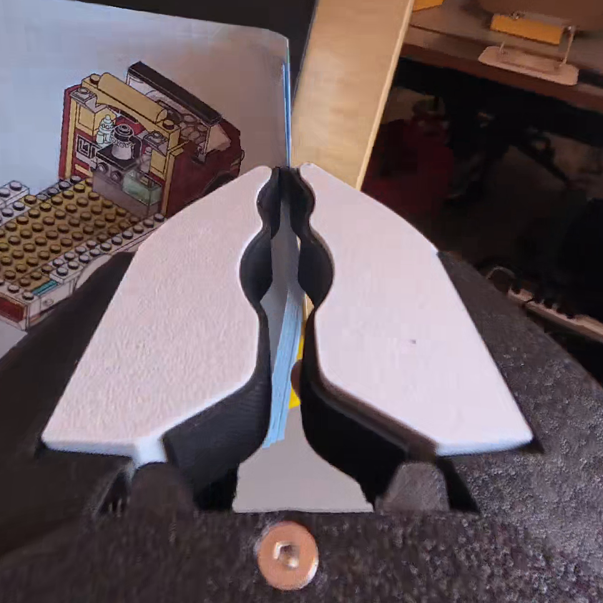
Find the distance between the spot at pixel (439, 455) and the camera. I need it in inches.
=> 2.7
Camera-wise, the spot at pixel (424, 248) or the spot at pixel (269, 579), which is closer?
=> spot at pixel (269, 579)
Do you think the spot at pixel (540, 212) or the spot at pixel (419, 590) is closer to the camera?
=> spot at pixel (419, 590)
